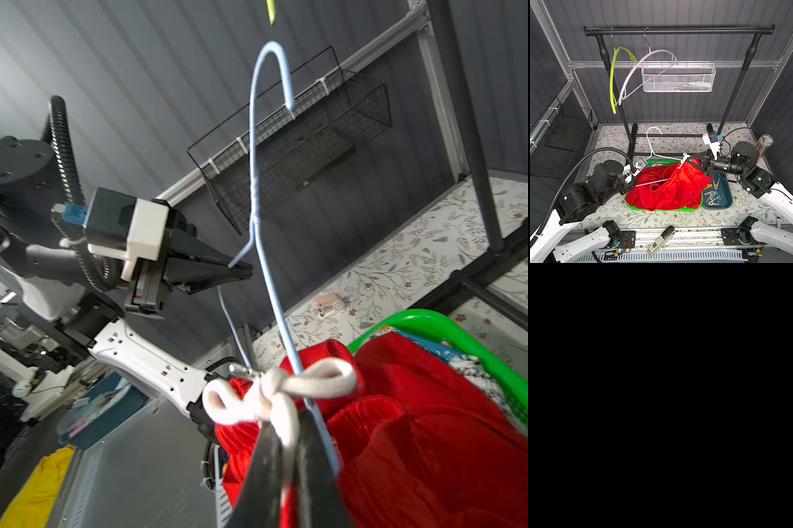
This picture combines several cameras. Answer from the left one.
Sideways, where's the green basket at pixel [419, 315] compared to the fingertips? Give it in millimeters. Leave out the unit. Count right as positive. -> +178
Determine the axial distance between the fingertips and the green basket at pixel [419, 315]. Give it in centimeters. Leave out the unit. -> 28.5
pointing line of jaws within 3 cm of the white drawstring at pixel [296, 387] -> yes
